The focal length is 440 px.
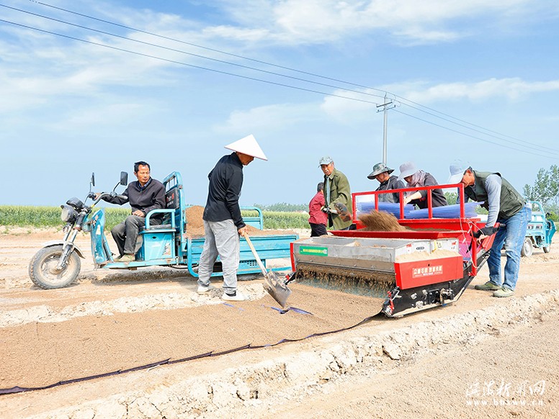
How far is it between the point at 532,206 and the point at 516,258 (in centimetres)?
822

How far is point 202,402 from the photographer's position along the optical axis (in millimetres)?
2738

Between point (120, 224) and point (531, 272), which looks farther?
point (531, 272)

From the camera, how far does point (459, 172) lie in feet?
19.3

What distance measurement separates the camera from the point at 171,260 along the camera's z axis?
6.46 metres

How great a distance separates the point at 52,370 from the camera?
10.1ft

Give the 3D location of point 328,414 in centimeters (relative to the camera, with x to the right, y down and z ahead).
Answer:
(29, 121, 263)

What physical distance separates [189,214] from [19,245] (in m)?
8.53

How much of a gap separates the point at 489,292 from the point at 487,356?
281cm

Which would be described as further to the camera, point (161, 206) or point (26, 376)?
point (161, 206)

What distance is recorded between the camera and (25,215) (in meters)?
22.0

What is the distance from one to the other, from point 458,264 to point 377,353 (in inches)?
78.3

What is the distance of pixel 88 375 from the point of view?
9.85 ft

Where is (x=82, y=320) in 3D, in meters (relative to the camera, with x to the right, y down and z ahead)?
(-1.93, 1.09, 4.35)

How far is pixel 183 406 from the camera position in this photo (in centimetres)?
267

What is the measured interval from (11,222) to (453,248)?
2069 cm

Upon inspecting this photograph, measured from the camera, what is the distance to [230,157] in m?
5.43

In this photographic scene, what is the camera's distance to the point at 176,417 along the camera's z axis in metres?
2.60

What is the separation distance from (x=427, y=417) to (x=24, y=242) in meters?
15.2

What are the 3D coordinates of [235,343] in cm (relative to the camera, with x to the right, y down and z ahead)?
(-36, 111, 370)

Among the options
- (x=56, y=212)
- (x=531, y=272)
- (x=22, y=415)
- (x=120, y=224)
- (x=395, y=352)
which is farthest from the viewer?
(x=56, y=212)

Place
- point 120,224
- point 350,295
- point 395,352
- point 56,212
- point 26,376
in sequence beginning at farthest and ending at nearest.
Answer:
point 56,212
point 120,224
point 350,295
point 395,352
point 26,376

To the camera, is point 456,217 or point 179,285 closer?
point 456,217
